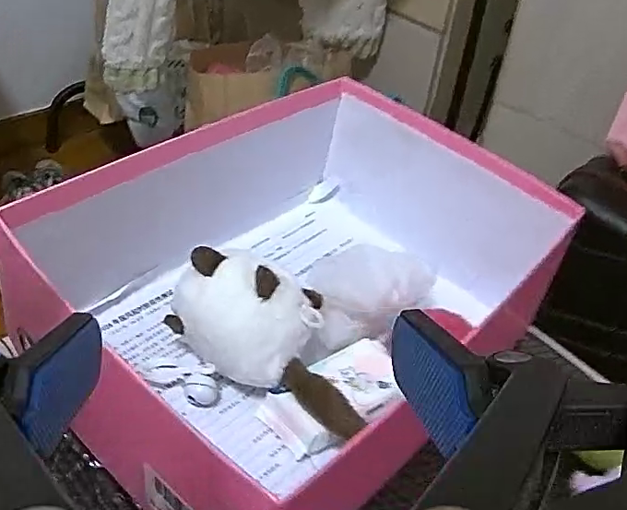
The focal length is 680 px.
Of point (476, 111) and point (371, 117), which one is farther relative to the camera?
point (476, 111)

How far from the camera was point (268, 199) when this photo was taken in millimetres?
505

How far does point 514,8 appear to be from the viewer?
1.121 metres

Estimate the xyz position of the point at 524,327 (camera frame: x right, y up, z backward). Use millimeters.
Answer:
(143, -51, -449)

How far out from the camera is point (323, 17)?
1.314 m

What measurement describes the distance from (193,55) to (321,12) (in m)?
0.272

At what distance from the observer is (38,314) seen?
0.307 meters

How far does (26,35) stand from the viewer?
149.2 cm

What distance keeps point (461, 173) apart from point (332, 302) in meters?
0.132

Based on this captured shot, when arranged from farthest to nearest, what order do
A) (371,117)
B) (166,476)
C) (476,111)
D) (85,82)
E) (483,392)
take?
(85,82)
(476,111)
(371,117)
(166,476)
(483,392)

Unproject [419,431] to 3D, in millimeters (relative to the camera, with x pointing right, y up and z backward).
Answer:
(56, -93, -350)

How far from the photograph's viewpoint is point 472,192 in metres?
0.460

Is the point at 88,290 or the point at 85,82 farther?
the point at 85,82

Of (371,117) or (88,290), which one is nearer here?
(88,290)

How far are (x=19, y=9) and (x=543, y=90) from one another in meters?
1.177

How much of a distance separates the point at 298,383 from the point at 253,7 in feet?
4.243

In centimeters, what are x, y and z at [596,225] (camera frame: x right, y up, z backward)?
(40.1, 3.3, -91.6)

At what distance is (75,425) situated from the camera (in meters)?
0.338

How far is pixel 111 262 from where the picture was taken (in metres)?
0.404

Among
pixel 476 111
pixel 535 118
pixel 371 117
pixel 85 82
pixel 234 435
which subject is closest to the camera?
pixel 234 435

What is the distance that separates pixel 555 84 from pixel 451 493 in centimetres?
113.2

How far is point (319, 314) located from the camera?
39.6cm

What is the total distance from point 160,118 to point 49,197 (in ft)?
3.625
